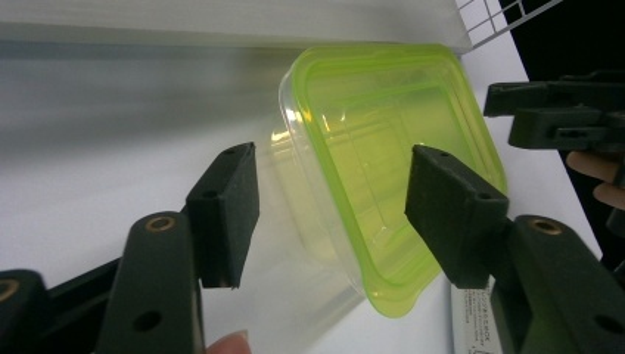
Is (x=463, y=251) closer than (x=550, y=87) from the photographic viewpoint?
Yes

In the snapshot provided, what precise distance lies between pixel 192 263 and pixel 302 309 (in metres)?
0.102

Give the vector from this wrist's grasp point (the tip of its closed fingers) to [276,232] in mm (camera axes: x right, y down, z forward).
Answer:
(-27, 20, 43)

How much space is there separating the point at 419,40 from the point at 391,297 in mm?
218

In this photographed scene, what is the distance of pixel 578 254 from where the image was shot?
0.064 meters

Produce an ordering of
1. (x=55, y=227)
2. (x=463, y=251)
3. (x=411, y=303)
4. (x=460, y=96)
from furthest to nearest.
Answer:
(x=460, y=96) → (x=411, y=303) → (x=55, y=227) → (x=463, y=251)

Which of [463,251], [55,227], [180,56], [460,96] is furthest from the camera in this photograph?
[460,96]

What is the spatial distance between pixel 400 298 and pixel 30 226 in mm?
130

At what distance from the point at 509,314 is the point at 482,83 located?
34.7 centimetres

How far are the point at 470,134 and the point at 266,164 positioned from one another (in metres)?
0.135

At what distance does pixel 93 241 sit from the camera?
0.111 meters

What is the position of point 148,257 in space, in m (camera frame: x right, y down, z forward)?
(-0.032, 0.016, 0.063)

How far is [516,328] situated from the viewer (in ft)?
0.219

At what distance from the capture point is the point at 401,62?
0.586 feet

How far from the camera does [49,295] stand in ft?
0.199

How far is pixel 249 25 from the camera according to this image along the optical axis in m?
0.159

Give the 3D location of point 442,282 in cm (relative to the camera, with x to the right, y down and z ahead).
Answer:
(9.2, 7.4, 22.0)

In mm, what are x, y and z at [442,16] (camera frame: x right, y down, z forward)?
(125, -151, 300)

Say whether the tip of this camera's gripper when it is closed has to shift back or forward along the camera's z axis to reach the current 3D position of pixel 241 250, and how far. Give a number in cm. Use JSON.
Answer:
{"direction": "back", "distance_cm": 2.3}

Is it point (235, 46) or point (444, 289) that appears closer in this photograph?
point (235, 46)

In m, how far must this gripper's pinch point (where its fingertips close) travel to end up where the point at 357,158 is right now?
0.089

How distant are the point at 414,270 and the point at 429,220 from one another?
43mm

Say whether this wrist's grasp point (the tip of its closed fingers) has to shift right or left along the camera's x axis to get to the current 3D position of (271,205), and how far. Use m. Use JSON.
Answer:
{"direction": "left", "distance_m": 0.030}

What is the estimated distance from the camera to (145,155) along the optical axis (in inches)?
5.06

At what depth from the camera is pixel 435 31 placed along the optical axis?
0.925 feet

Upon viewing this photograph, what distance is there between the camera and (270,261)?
0.149m

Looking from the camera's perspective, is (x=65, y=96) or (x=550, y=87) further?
(x=550, y=87)
